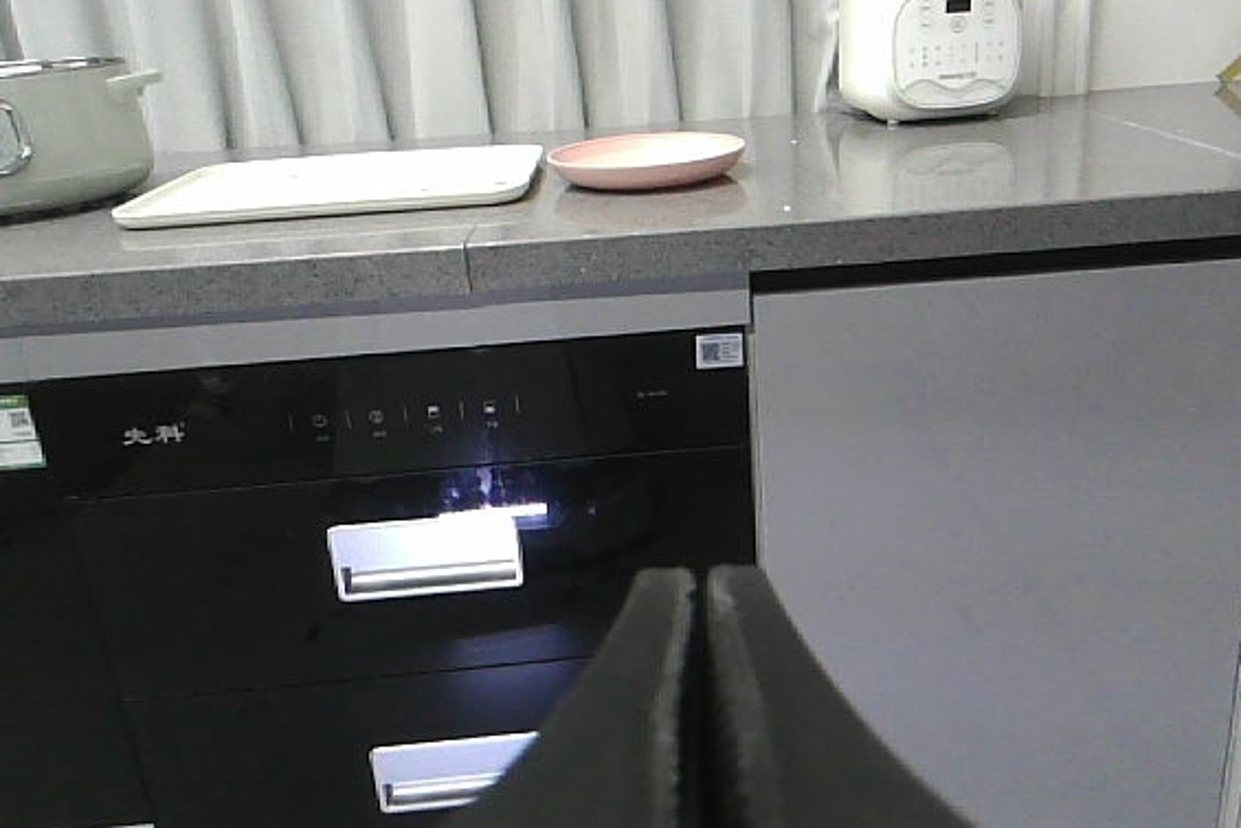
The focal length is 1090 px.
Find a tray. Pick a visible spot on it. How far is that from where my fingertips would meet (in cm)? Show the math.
Where the fingertips would meet: pixel (704, 652), depth ~ 12.0 cm
Tray: pixel (374, 181), depth ~ 112.9 cm
Ahead = object depth - fingertip depth = 112.9 - 12.0 = 100.9 cm
Right of the fingertips ~ -34.0 cm
Down from the fingertips ~ -23.6 cm
Total distance = sqrt(ahead**2 + right**2 + down**2) = sqrt(100.9**2 + (-34.0)**2 + (-23.6)**2) = 109.1 cm
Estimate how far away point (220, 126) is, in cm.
146.0
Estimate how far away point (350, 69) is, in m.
1.421
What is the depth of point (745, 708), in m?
0.088
